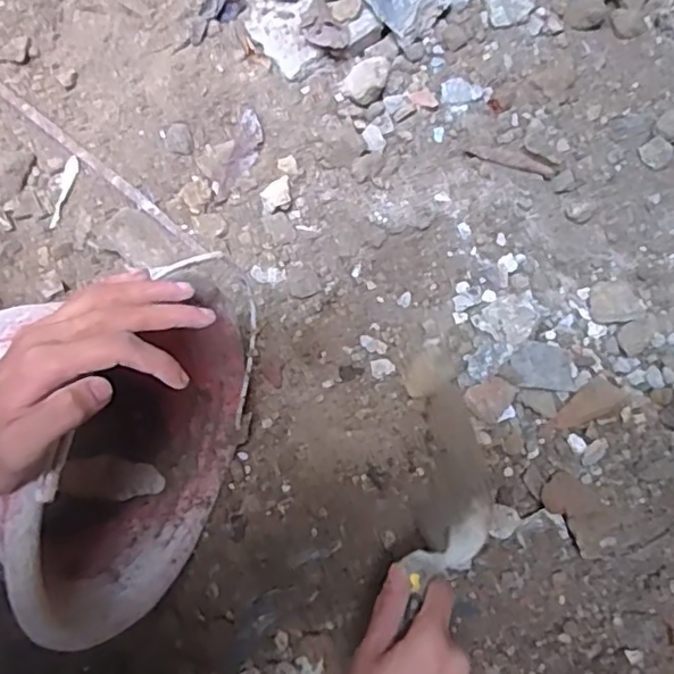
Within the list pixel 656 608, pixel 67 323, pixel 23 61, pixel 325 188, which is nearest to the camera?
pixel 67 323

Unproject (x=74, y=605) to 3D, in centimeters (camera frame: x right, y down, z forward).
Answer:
(-18.1, 18.4, 45.6)

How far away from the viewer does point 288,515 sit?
546 mm

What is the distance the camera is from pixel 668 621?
53.4cm

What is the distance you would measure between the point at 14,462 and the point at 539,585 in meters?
0.432

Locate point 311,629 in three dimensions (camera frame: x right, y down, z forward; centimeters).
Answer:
(-2.0, 23.8, 54.0)

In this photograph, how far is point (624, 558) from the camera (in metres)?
0.553

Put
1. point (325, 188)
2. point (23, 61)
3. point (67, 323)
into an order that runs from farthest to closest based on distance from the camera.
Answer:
1. point (23, 61)
2. point (325, 188)
3. point (67, 323)

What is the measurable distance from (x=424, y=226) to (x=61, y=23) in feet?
1.644

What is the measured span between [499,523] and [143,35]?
62.0 cm

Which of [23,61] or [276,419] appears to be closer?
[276,419]

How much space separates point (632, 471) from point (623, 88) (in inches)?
16.24

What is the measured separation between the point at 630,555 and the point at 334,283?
361 millimetres

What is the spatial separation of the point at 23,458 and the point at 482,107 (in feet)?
1.807

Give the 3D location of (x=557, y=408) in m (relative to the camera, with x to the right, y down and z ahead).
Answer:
(0.193, 0.062, 0.563)

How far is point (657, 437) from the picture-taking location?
1.782 ft

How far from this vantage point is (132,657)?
0.547m

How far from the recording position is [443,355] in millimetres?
571

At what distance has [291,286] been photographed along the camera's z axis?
0.653m

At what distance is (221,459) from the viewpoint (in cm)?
56.7

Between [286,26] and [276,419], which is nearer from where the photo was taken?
[276,419]

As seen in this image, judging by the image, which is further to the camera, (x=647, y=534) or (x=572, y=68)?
(x=572, y=68)

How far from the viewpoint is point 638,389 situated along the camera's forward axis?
0.565 meters
